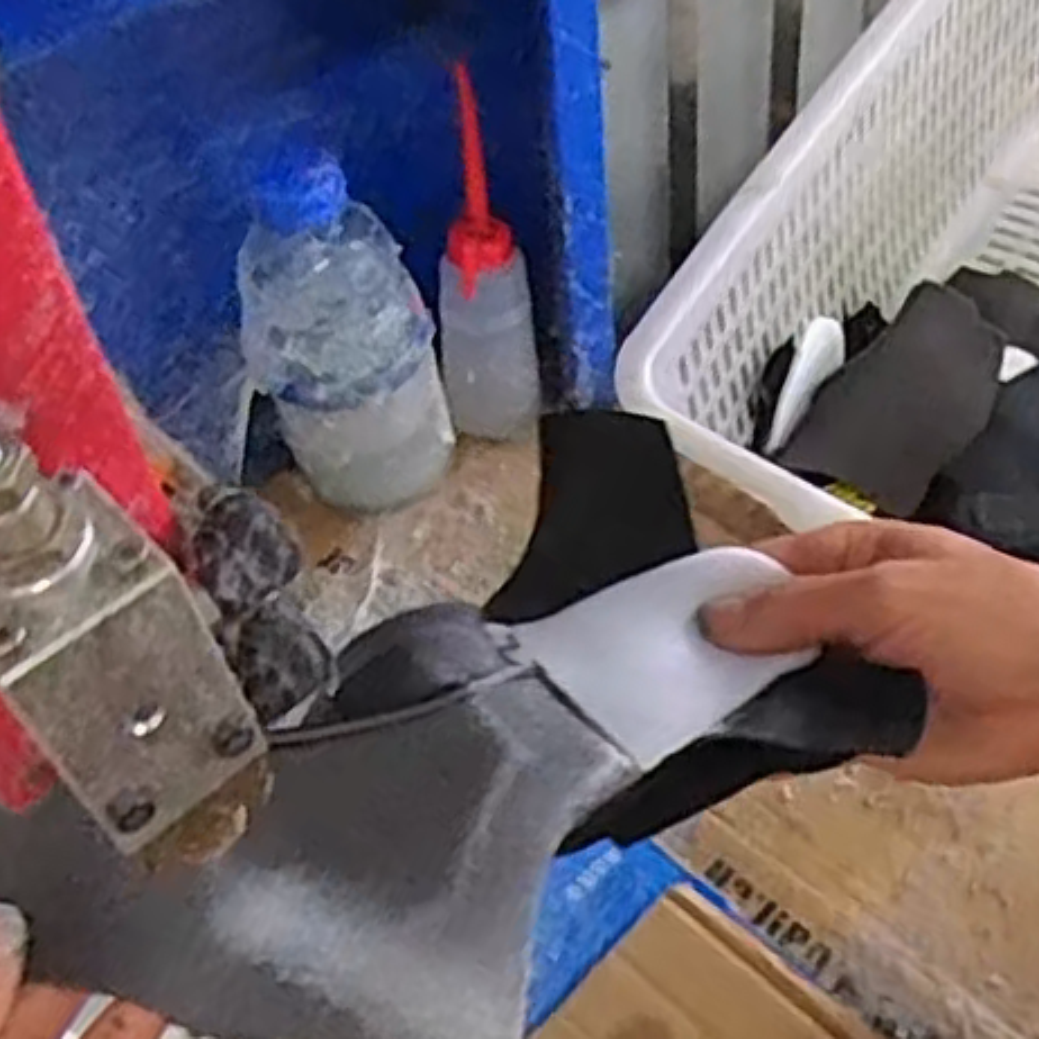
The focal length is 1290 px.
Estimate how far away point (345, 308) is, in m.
0.58
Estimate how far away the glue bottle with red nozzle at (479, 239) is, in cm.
63.2
